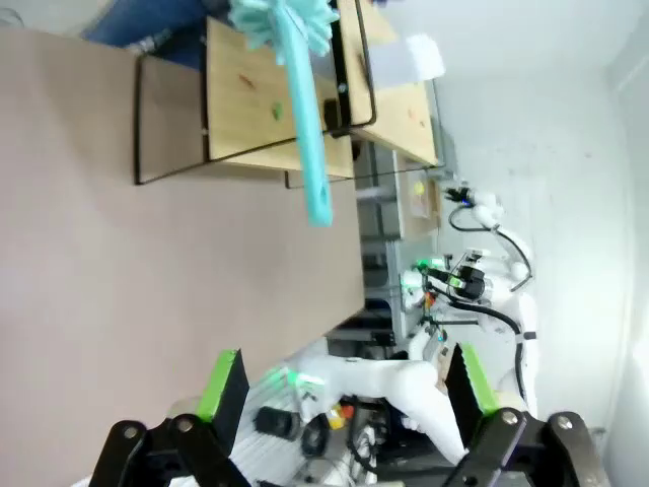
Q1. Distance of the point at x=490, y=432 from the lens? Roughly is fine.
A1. approximately 0.08 metres

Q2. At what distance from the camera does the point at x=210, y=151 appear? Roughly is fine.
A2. approximately 0.40 metres

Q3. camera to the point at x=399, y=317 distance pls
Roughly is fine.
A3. approximately 2.09 metres

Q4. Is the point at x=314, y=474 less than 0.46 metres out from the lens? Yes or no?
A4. no

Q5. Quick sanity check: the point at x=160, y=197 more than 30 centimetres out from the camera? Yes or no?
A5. yes

